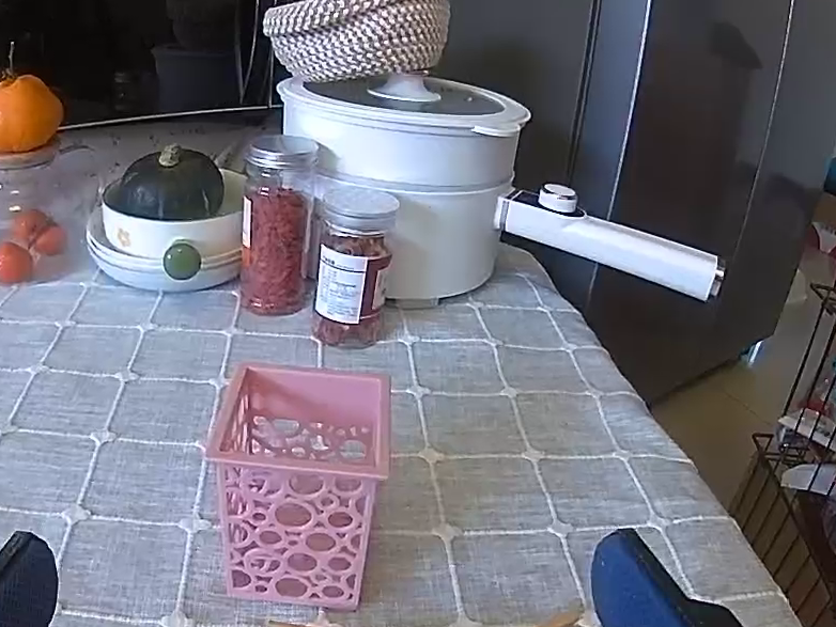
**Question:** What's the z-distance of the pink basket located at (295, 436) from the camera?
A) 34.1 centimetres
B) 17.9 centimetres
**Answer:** A) 34.1 centimetres

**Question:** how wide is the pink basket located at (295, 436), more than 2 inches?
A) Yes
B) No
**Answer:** A) Yes

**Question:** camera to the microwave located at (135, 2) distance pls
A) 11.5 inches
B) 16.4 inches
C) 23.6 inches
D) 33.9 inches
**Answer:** C) 23.6 inches

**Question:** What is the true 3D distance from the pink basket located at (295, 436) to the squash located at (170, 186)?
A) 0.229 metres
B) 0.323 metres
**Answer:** B) 0.323 metres

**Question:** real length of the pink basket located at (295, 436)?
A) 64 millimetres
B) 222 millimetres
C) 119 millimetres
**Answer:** C) 119 millimetres

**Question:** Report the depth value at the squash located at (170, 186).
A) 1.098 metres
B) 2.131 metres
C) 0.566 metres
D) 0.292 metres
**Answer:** C) 0.566 metres

